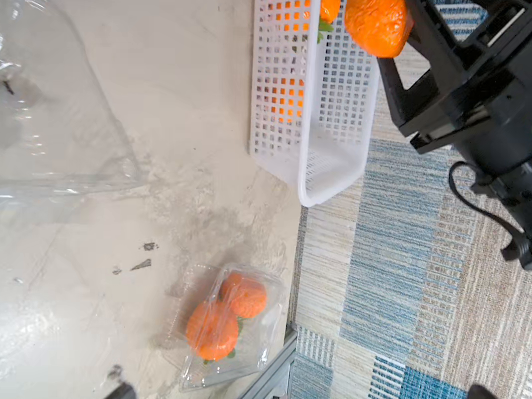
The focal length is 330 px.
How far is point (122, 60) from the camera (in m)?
0.277
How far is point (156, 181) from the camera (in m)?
0.332
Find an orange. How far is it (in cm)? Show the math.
Position in the image: (214, 325)
Opposite edges: (186, 331), (238, 331)
Apparent span = 238 − 186 = 52 px
Real span ≈ 5.9 cm
Distance = focal length × real span ÷ apparent span = 330 × 5.9 ÷ 52 = 37.4 cm
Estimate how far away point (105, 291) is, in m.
0.307
